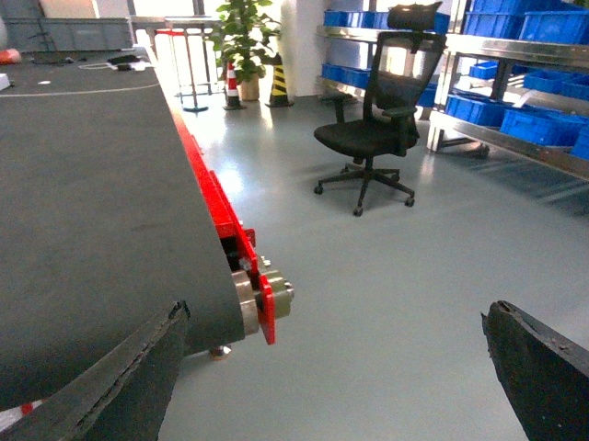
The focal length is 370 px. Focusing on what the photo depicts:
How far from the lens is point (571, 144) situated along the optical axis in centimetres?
225.4

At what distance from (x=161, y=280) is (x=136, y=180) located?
0.339 meters

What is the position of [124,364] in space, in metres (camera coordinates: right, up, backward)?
(-0.035, -0.027, -0.073)

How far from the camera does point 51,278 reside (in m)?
0.454

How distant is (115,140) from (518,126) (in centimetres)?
233.5

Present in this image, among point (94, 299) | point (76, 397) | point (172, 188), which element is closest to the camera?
point (76, 397)

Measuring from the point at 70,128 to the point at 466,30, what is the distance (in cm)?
256.3

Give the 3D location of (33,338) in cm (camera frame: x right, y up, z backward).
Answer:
(-27.5, -11.3, -38.0)

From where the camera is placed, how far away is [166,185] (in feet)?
2.287

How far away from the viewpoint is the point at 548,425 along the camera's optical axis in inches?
3.10

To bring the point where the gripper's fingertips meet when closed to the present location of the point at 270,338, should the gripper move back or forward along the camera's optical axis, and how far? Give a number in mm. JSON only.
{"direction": "forward", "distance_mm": 370}

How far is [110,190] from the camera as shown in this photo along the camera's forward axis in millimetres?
677

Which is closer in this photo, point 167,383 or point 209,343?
point 167,383

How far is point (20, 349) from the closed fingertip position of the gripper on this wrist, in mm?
410

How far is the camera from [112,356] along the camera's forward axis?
0.076 metres

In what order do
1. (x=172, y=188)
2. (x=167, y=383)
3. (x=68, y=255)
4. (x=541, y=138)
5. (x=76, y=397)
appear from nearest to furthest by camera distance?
(x=76, y=397)
(x=167, y=383)
(x=68, y=255)
(x=172, y=188)
(x=541, y=138)

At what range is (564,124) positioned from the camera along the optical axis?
2.176m

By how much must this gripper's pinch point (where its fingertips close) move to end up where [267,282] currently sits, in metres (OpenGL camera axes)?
(-0.049, -0.042, -0.348)

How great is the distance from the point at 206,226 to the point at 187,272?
11.0 centimetres

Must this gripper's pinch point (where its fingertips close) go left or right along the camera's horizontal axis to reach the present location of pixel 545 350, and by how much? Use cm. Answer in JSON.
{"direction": "right", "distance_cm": 4.4}

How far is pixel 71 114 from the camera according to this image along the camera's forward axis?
1.131 meters

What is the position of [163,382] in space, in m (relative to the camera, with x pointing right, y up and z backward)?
(-0.032, -0.036, -0.085)

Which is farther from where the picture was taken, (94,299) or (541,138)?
(541,138)

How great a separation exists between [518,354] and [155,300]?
407mm

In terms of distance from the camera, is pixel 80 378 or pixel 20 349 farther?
pixel 20 349

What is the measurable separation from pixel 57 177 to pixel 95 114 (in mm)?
499

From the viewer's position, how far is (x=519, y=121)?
2293mm
